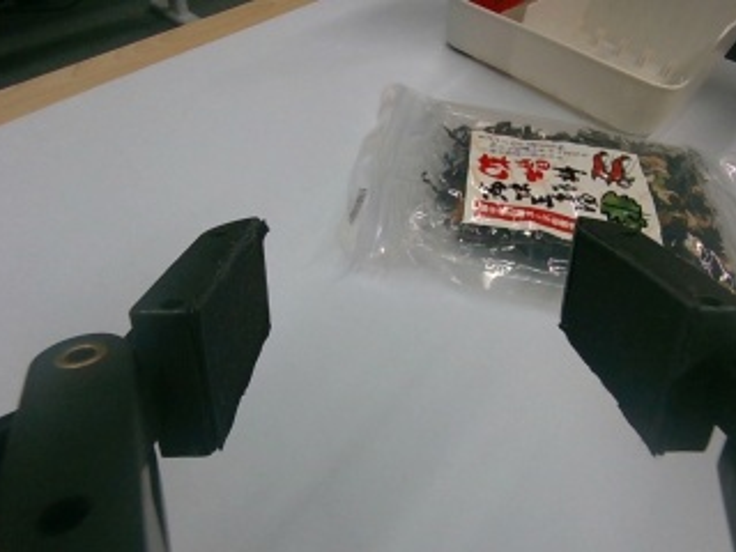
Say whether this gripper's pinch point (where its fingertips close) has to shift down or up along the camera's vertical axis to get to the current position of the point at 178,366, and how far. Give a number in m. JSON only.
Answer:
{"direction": "down", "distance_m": 0.018}

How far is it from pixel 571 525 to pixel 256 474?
0.14 m

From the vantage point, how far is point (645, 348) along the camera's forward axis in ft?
0.27

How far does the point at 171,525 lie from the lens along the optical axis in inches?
8.12

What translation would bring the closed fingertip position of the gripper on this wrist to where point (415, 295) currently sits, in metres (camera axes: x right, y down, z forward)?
(0.019, 0.016, 0.182)

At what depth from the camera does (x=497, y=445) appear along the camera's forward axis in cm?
23.7

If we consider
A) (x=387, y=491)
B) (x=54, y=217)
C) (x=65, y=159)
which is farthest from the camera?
(x=65, y=159)

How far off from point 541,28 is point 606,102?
0.12 metres

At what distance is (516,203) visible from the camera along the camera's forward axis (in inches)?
12.26

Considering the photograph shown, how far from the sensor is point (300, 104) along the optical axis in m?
0.40

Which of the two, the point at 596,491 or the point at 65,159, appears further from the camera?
the point at 65,159

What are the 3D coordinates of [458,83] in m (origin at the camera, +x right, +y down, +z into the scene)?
(0.080, -0.169, 0.436)

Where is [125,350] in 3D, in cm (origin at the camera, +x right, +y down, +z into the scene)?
(-3.6, 1.1, 7.5)

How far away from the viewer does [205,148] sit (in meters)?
0.36

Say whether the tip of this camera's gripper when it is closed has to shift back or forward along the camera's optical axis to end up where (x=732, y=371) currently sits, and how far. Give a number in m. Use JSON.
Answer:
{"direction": "back", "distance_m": 0.036}

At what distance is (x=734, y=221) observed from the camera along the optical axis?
1.070ft

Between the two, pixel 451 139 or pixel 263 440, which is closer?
pixel 263 440

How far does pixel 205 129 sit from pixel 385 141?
0.13 metres

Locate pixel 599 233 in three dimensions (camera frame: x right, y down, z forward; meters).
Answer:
(0.045, -0.008, 0.095)

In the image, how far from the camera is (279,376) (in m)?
0.25

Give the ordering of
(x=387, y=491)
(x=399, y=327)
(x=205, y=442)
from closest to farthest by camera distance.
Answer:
1. (x=205, y=442)
2. (x=387, y=491)
3. (x=399, y=327)

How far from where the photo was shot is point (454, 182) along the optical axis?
326 millimetres

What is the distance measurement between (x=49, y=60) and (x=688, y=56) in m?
1.79

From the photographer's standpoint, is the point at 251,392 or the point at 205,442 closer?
the point at 205,442

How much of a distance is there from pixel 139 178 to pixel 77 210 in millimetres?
43

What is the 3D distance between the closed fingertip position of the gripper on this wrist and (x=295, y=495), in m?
0.15

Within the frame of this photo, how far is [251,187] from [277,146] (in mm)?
47
